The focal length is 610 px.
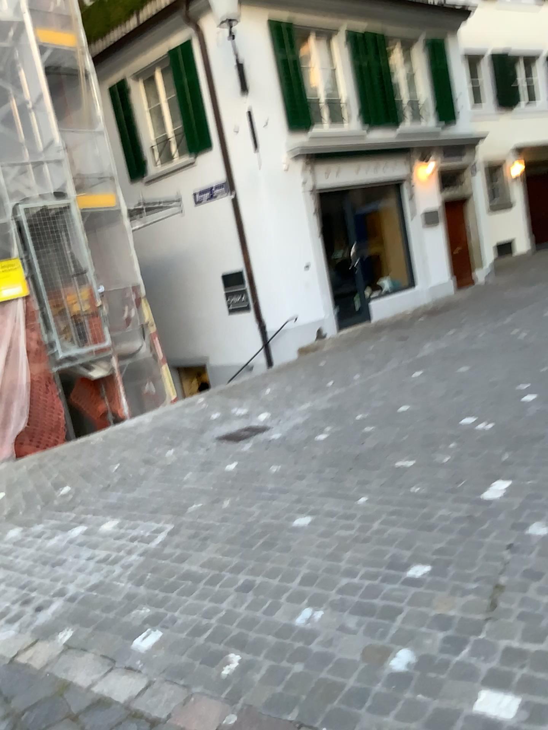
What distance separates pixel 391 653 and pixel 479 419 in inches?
101

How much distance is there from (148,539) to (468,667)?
2040 millimetres

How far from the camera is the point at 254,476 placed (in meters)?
4.16

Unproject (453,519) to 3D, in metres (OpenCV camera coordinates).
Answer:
(0.87, 0.78, 2.92)

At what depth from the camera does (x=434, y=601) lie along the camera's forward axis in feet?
7.55

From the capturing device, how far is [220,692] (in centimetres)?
208

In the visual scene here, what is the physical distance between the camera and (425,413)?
186 inches

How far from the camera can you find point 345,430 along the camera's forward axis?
4.77 meters

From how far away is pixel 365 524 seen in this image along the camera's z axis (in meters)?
3.06

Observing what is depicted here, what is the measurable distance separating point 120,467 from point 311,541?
2.41 m

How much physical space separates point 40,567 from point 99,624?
922mm

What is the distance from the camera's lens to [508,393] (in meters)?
4.75

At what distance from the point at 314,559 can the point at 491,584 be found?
81 cm

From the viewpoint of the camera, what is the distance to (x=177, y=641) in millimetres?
2414

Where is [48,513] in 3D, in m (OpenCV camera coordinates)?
(-1.57, 1.10, 4.25)

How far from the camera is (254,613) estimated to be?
8.17ft

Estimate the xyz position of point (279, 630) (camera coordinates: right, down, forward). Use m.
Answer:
(0.03, 1.05, 2.34)
